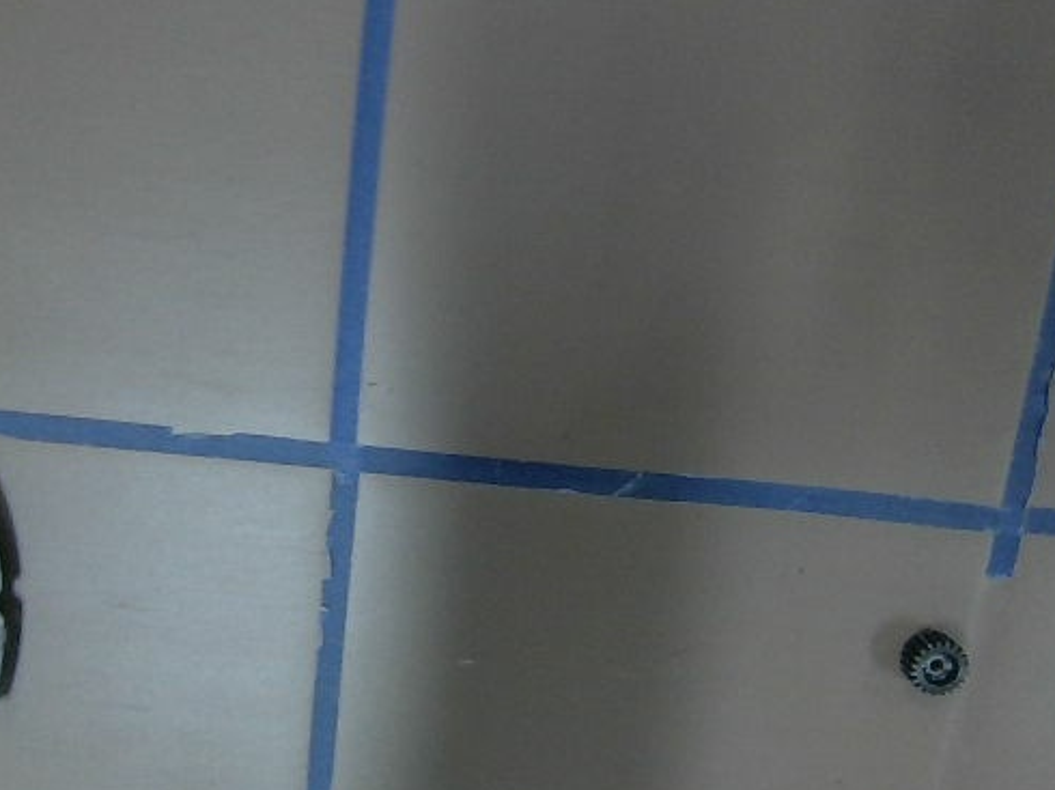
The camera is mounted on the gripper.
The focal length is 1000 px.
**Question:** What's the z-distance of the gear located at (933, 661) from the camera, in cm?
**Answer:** Roughly 36.9 centimeters

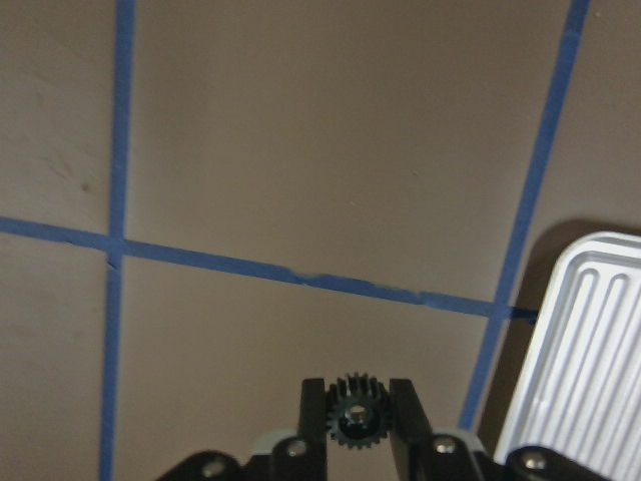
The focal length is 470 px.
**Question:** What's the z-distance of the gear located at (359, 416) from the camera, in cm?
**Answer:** Roughly 13.7 centimeters

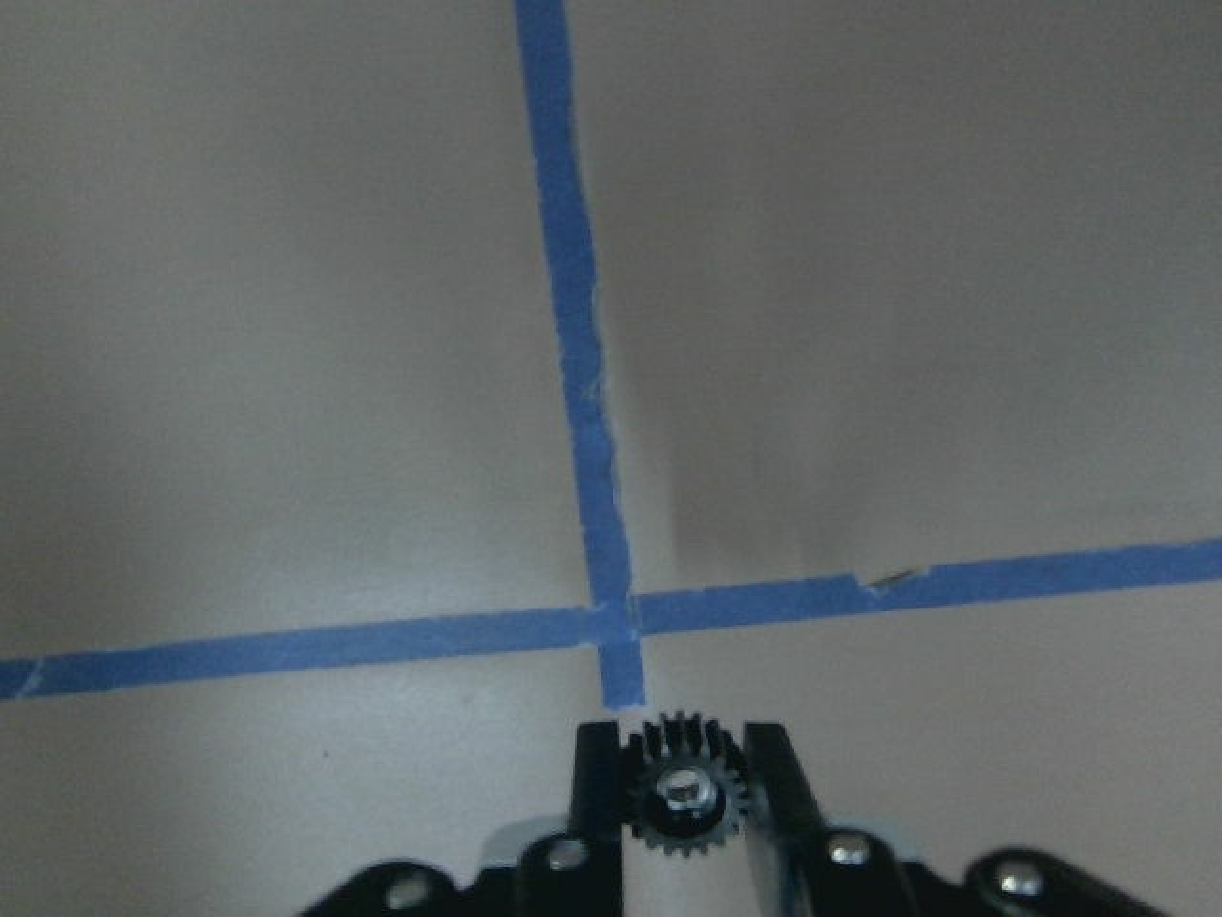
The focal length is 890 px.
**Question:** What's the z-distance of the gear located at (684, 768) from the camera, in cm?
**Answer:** Roughly 13.9 centimeters

